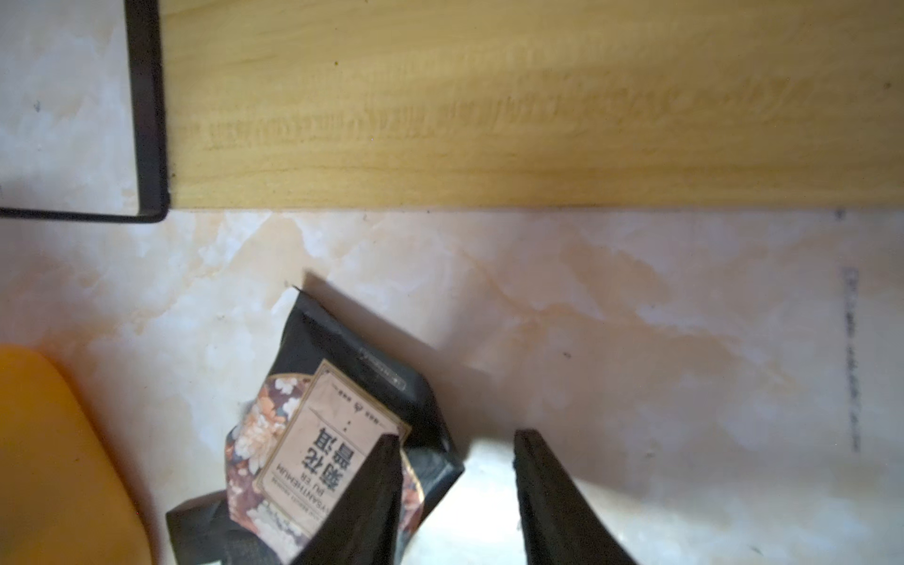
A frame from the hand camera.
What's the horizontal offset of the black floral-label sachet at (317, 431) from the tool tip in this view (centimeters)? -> Left: 4.6 centimeters.
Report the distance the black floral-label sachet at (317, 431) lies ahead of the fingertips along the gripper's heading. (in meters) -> 0.010 meters.
